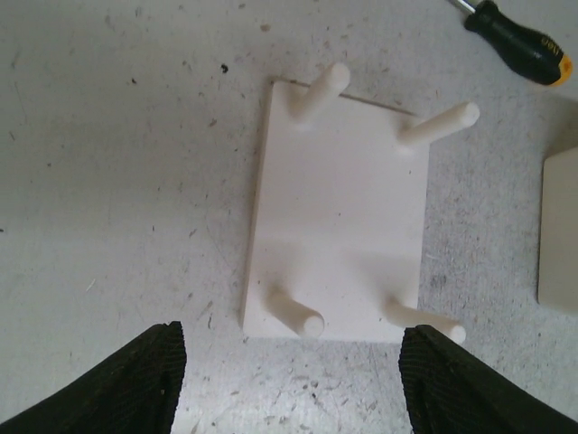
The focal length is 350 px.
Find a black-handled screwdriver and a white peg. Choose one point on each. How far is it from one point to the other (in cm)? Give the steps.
Black-handled screwdriver: pixel (530, 53), depth ≈ 27.9 cm
White peg: pixel (331, 81), depth ≈ 17.2 cm
Gap across the image ≈ 18.4 cm
Depth gap = 27.9 − 17.2 = 10.7 cm
Total distance = √(gap across the image² + depth gap²) = √(18.4² + 10.7²) = 21.3 cm
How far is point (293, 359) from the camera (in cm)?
22.8
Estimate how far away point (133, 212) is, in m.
0.205
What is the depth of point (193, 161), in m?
0.217
